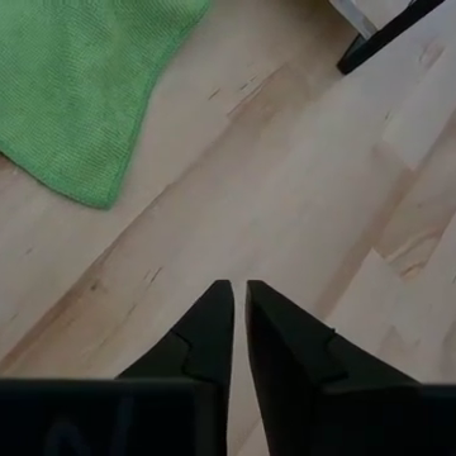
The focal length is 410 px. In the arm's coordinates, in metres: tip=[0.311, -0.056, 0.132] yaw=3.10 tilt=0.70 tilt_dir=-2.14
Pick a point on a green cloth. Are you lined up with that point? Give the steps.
Green cloth: at (41, 69)
Spot straight below the gripper: (122, 320)
Offset right in the image ≈ -0.058 m
Offset up in the image ≈ 0.140 m
Image right, in the arm's axes = (cos(yaw), sin(yaw)) = (cos(3.10), sin(3.10)) = (-0.999, 0.042)
Image up, in the arm's axes = (-sin(yaw), cos(yaw)) = (-0.042, -0.999)
Move = offset right × image right + offset up × image up = -0.058 × (-0.999, 0.042) + 0.140 × (-0.042, -0.999) = (0.052, -0.142) m
Target = tip + move = (0.311, -0.056) + (0.052, -0.142) = (0.363, -0.198) m
Length of the move = √(0.052² + (-0.142)²) = 0.151 m
Lined up (within 0.02 m)? 0.151 ≥ 0.02, so no
